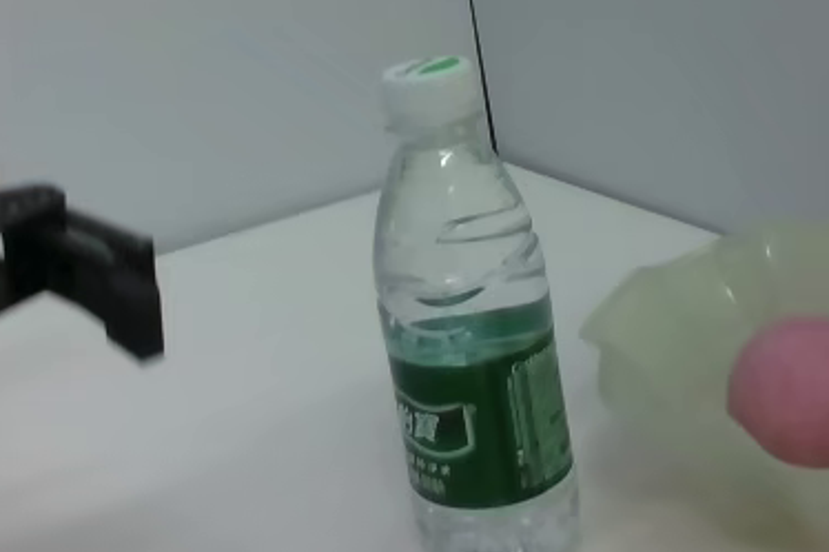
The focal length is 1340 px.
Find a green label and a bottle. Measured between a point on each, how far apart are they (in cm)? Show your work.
Green label: pixel (486, 424), depth ≈ 45.1 cm
Bottle: pixel (462, 276), depth ≈ 44.4 cm
Gap in the image plane ≈ 5.1 cm
Depth gap = 45.1 − 44.4 = 0.7 cm
Distance = √(gap in the image plane² + depth gap²) = √(5.1² + 0.7²) = 5.1 cm
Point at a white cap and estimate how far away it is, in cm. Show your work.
Location: (426, 94)
Edge pixels: (385, 101), (476, 86)
Apparent size = √((476 − 385)² + (101 − 86)²) = 92 px
Physical size ≈ 3.1 cm
Distance = focal length × physical size ÷ apparent size = 1340 × 3.1 ÷ 92 = 45.2 cm
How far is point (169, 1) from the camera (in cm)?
87.2
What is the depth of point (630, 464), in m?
0.534
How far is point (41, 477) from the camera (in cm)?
61.1
